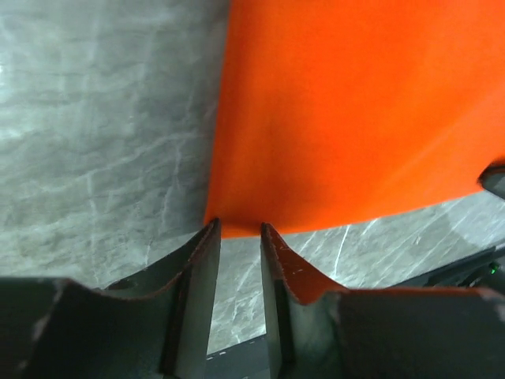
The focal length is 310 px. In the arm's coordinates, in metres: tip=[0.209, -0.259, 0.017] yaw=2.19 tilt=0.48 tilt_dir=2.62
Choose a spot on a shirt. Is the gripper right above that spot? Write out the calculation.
Shirt: at (355, 103)
Going straight down, the gripper lands at: (233, 219)
Gap right in the picture ≈ 0.058 m
Gap up in the picture ≈ 0.052 m
Picture right, in the arm's axes = (cos(yaw), sin(yaw)) = (cos(2.19), sin(2.19)) = (-0.580, 0.814)
Picture up, in the arm's axes = (-sin(yaw), cos(yaw)) = (-0.814, -0.580)
Move = gap right × picture right + gap up × picture up = 0.058 × (-0.580, 0.814) + 0.052 × (-0.814, -0.580) = (-0.076, 0.017) m
Goal = tip + move = (0.209, -0.259) + (-0.076, 0.017) = (0.133, -0.242) m
Length of the move = √((-0.076)² + 0.017²) = 0.078 m
Lined up (within 0.02 m)? 0.078 ≥ 0.02, so no
